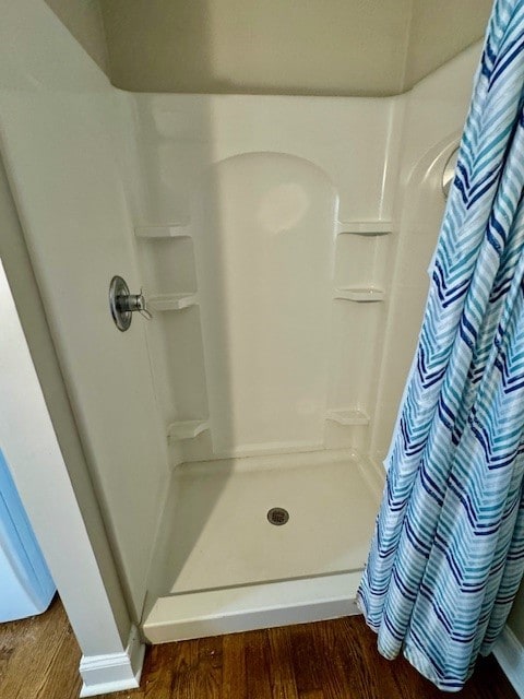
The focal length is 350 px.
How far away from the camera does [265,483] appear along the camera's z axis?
1.54 metres

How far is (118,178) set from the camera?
105cm

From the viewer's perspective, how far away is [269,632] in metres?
1.04

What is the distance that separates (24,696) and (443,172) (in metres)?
1.85

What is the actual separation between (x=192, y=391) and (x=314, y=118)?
1.10 meters

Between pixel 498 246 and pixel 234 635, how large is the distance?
1205mm

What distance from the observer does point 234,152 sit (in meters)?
1.16

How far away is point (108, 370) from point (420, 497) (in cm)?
74

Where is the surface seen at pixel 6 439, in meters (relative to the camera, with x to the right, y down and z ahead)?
(-0.44, 0.15, 0.60)

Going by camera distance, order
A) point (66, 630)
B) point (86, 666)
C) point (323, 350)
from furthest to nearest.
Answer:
point (323, 350) → point (66, 630) → point (86, 666)

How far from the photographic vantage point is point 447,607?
0.76 metres

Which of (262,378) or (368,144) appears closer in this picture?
(368,144)

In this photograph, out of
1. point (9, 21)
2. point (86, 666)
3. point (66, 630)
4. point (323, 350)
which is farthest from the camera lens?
point (323, 350)

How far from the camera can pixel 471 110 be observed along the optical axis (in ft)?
1.71

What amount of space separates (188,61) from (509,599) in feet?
5.68

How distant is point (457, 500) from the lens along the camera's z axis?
696 millimetres

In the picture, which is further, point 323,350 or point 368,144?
point 323,350

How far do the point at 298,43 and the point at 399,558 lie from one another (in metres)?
1.52

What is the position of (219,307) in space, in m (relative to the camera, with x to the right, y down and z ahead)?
(-0.17, -0.17, 1.38)

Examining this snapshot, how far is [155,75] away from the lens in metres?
1.12

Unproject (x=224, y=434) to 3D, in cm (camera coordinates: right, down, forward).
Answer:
(-17, 38, 159)

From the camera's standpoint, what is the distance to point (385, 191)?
1.27m
